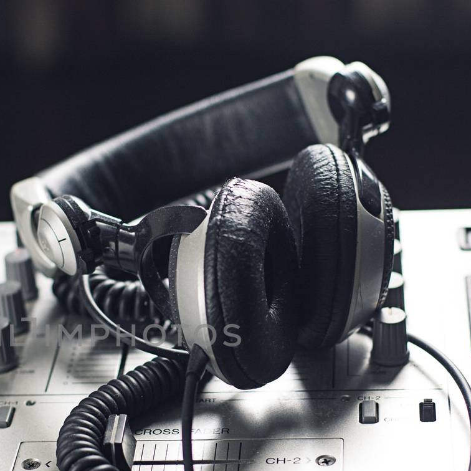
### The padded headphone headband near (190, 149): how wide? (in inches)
Around 1.6 in, I'd say.

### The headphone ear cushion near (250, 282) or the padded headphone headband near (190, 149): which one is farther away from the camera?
The padded headphone headband lies farther out.

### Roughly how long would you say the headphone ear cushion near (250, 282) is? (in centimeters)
It's about 8.3 cm long.

